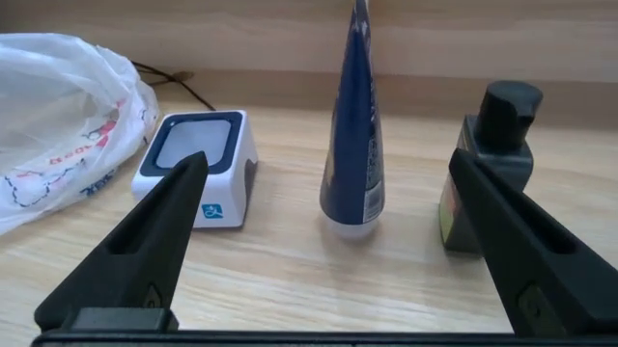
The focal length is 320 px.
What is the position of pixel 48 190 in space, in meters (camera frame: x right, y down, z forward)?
(-0.267, 0.017, 0.320)

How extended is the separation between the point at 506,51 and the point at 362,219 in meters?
0.38

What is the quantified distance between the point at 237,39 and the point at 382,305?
0.50 m

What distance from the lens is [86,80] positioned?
0.46 metres

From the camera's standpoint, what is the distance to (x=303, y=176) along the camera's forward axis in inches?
14.02

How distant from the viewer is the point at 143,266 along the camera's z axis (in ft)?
0.24

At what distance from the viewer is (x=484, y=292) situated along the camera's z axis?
9.62 inches

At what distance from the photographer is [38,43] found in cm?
42.2

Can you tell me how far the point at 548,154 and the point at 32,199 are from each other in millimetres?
561

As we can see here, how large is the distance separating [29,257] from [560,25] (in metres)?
0.68

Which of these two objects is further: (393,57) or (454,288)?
(393,57)

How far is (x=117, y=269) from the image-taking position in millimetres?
70

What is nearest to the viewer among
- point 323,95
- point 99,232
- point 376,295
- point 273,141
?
point 376,295

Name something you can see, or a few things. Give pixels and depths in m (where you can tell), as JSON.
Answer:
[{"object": "tube", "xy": [356, 125], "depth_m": 0.192}, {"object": "bottle", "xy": [492, 165]}]

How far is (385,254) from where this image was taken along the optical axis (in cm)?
27.4

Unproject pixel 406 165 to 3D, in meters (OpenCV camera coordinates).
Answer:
(0.111, -0.010, 0.360)

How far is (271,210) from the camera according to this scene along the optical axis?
32.2 centimetres

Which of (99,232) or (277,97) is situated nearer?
(99,232)
